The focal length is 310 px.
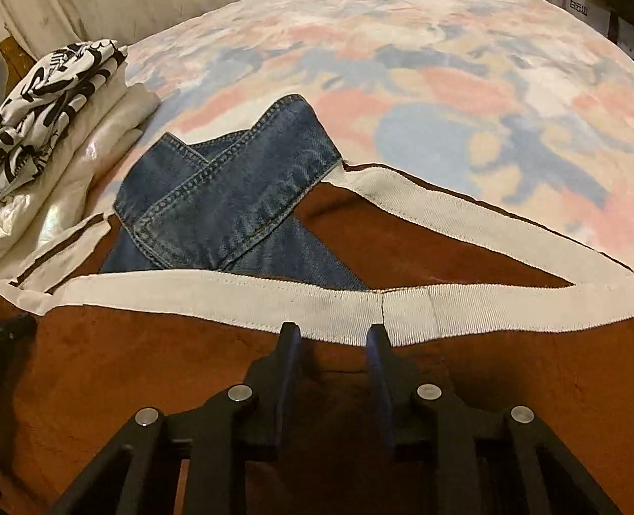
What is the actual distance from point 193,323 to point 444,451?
169 mm

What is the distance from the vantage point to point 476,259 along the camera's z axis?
0.179 metres

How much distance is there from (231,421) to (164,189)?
263 millimetres

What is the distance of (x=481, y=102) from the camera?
262 mm

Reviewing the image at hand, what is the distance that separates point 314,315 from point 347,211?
0.265 feet

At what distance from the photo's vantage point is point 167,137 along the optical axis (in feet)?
1.028

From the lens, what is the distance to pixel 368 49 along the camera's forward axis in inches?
14.26

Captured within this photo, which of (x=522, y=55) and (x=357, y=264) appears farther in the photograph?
(x=522, y=55)

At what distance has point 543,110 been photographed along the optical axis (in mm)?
242

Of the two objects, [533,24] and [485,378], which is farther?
[533,24]

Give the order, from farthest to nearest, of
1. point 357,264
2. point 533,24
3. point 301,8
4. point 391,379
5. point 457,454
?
point 301,8 > point 533,24 > point 357,264 > point 391,379 > point 457,454

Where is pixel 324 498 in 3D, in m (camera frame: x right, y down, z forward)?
(0.003, 0.118, 0.121)

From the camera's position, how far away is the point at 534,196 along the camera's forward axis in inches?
7.63

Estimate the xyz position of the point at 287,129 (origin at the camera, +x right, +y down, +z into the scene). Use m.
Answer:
(-0.026, -0.110, 0.256)

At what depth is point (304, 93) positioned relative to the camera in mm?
321

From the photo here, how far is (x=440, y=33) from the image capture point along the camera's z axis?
367 mm

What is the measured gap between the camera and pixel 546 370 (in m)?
0.130

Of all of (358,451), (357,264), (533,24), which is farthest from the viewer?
(533,24)

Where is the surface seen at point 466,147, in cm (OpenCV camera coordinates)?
(12.5, -9.2, 23.2)

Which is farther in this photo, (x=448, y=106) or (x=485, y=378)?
(x=448, y=106)

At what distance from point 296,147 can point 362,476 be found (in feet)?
0.770

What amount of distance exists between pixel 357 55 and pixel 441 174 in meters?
0.252

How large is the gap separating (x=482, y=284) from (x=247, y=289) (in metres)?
0.143
